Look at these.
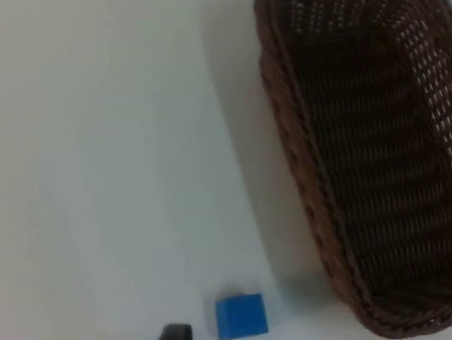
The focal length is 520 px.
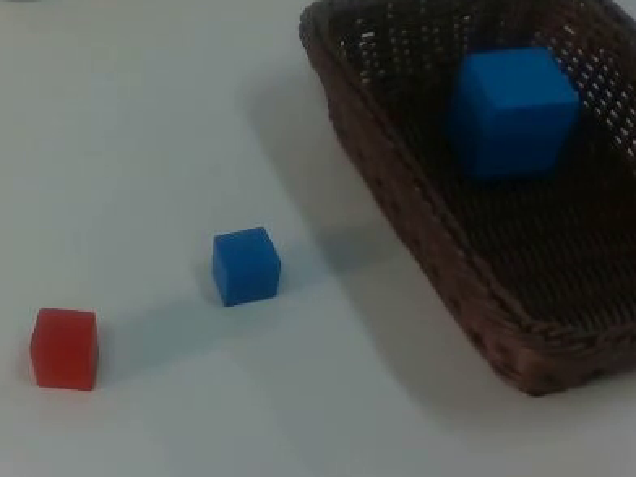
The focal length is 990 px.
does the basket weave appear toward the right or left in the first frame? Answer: Right.
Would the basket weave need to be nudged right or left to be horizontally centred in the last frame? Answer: Left.
